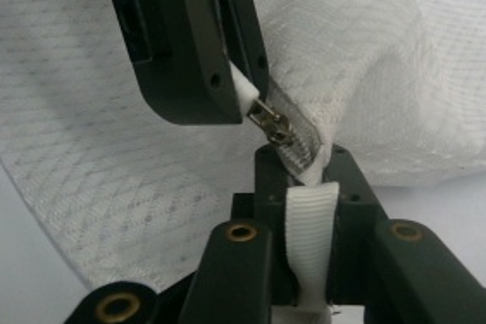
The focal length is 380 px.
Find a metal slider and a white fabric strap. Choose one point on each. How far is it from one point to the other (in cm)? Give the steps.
Metal slider: at (273, 128), depth ≈ 8.1 cm
White fabric strap: at (311, 230), depth ≈ 7.6 cm
Difference across the image ≈ 2.2 cm
Depth difference = 8.1 − 7.6 = 0.5 cm
Total distance = √(difference across the image² + depth difference²) = √(2.2² + 0.5²) = 2.3 cm
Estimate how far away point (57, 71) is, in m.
0.152
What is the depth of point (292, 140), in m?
0.082
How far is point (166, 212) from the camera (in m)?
0.135
